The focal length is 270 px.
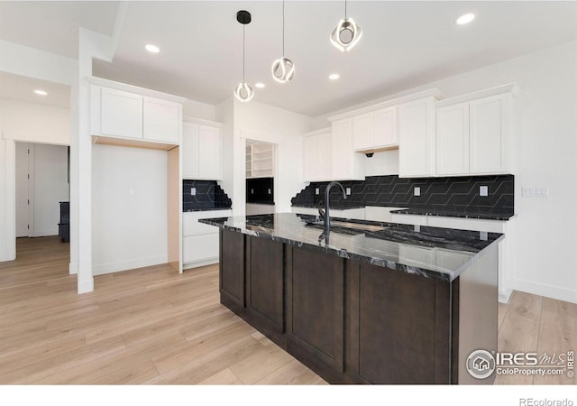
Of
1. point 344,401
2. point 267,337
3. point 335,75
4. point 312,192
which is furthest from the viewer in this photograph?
point 312,192

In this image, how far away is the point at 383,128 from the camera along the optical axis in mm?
4109

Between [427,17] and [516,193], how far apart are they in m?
2.31

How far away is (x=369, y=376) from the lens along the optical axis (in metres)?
1.40

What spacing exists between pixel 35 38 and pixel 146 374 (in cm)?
416

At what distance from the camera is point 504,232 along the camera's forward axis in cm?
291

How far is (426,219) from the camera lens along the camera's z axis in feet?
11.1

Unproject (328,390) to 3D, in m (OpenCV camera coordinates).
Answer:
(0.22, 1.04, 1.48)

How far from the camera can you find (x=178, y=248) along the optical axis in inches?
158

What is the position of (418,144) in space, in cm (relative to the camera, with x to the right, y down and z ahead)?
(183, -82, 374)

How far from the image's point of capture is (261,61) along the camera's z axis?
3.37m

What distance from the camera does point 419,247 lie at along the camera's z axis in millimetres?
1324

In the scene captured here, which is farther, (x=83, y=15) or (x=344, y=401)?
(x=83, y=15)

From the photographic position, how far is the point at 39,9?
277cm

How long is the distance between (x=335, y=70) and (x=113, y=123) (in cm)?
294

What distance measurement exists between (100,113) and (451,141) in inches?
173

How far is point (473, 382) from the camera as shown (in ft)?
4.19

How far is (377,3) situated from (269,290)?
103 inches

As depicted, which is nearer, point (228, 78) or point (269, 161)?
point (228, 78)

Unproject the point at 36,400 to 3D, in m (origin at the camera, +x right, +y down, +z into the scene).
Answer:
(-1.33, 1.04, 1.41)

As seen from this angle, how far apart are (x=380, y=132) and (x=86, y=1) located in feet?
12.7

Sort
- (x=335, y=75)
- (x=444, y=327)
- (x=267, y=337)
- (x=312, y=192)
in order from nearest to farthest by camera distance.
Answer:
1. (x=444, y=327)
2. (x=267, y=337)
3. (x=335, y=75)
4. (x=312, y=192)

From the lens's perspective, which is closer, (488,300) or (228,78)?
(488,300)
